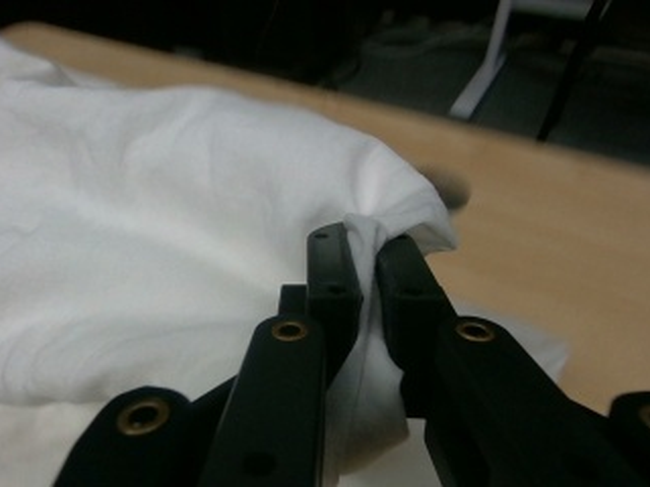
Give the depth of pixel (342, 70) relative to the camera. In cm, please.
177.3 centimeters.
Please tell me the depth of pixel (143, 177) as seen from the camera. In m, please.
Roughly 0.159 meters from the viewpoint.
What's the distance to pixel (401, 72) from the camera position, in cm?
About 175.4 centimeters from the camera.
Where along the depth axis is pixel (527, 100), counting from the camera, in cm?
The camera is 157.2 centimeters from pixel (527, 100).
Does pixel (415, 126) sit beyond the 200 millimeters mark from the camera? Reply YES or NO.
YES
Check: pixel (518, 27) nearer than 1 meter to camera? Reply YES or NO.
NO
